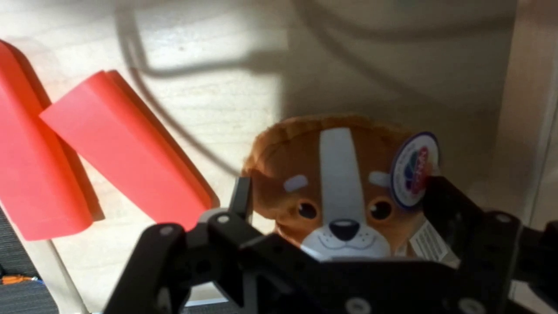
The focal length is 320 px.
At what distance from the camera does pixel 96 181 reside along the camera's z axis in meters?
0.205

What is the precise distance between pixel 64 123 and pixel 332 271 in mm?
164

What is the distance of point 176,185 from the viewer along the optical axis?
0.193 meters

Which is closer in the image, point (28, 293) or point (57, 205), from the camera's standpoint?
point (57, 205)

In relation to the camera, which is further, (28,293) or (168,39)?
(28,293)

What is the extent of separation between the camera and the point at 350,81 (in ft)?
0.613

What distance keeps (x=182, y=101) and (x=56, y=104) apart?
62mm

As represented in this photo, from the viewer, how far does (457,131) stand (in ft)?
0.667

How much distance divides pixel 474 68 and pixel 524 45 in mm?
62

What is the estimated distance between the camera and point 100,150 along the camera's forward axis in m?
0.179

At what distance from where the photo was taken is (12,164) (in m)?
0.176

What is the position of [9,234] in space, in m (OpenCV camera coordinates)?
(-0.897, 0.255, 1.061)

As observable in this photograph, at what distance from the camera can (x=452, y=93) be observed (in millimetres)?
192

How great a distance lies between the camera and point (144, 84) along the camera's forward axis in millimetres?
182

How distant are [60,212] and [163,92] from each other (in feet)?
0.310

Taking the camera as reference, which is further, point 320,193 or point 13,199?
point 13,199

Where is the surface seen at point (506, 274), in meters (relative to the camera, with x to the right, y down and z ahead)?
(0.058, 0.030, 0.083)
